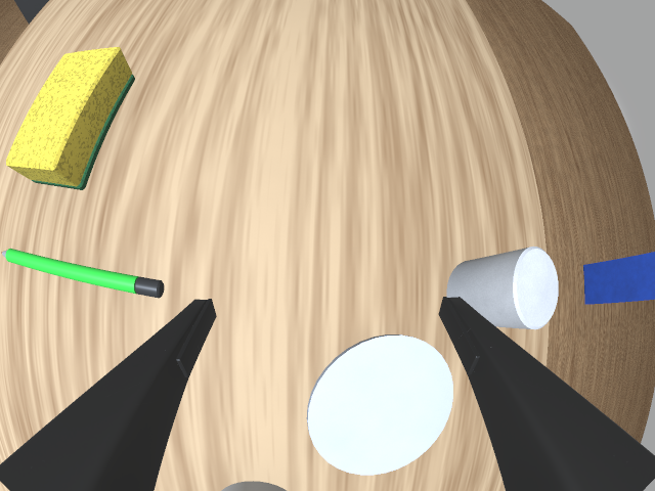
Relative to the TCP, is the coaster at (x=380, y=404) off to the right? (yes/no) Yes
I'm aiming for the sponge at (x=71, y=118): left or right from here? Left
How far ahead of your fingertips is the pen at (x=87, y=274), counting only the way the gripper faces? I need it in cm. 2.0 cm
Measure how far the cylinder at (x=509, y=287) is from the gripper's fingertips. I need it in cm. 8.8 cm
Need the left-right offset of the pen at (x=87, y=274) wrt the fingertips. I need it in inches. Left by 5.2 in
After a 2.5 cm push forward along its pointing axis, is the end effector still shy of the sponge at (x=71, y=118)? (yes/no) Yes
